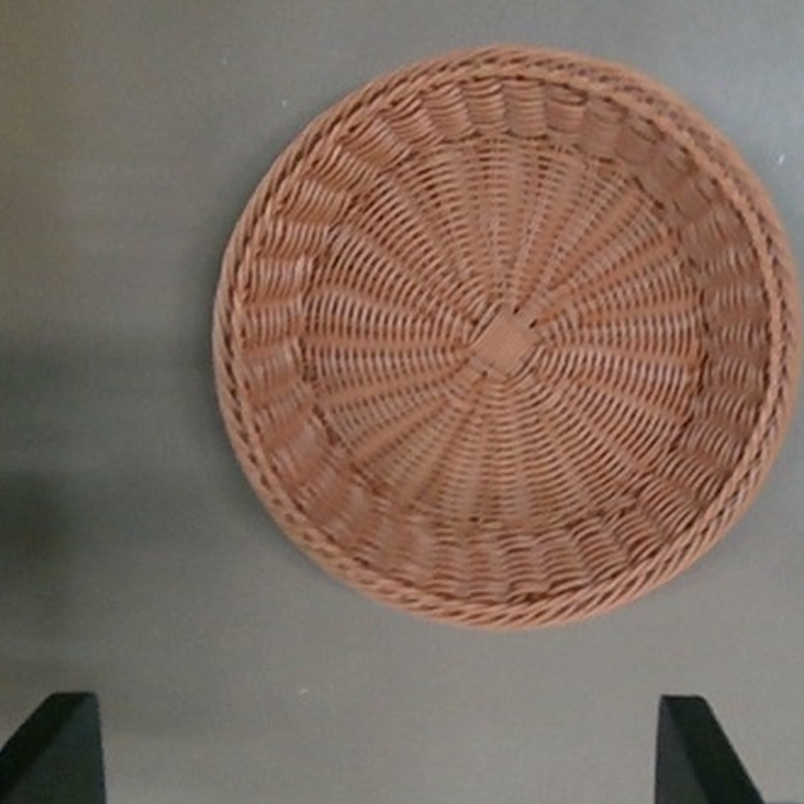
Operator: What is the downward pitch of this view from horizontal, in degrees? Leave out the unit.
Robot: 78
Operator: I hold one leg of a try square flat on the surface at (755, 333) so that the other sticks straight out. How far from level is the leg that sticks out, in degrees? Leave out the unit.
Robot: 36
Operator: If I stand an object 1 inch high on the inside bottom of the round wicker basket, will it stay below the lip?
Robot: Yes
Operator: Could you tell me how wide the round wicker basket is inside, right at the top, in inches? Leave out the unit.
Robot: 11
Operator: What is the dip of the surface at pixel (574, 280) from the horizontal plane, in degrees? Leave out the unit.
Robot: 2
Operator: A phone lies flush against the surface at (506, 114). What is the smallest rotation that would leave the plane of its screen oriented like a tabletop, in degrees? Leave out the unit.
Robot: 53
